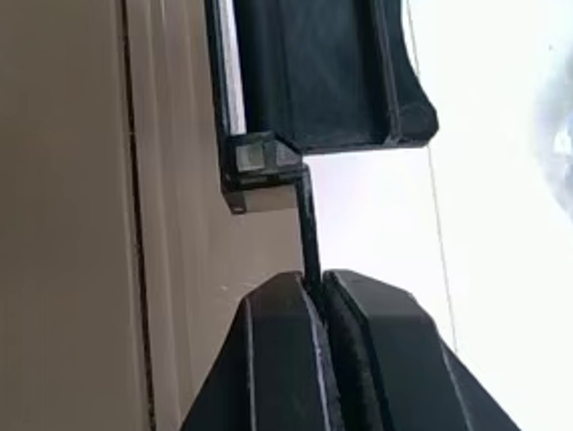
I need to know: is point (x=415, y=391) nearer the camera than the catch at (x=313, y=43) is?
Answer:
Yes
Depth reading at point (x=241, y=187) (millimetres)? No need to be exact.
Answer:
104 mm
Which one is closer up, point (x=237, y=323) or point (x=435, y=277)?
Answer:
Point (x=237, y=323)
Tell me which of point (x=419, y=363) and point (x=469, y=251) sits nearer to the lens.
Answer:
Point (x=419, y=363)
What is the depth value of point (x=567, y=133) (millimetres)? No need to be exact.
Answer:
364 mm
So how far is point (x=241, y=187) from the catch at (x=313, y=43) (millimetres)? No need to be exact.
Answer:
22 mm
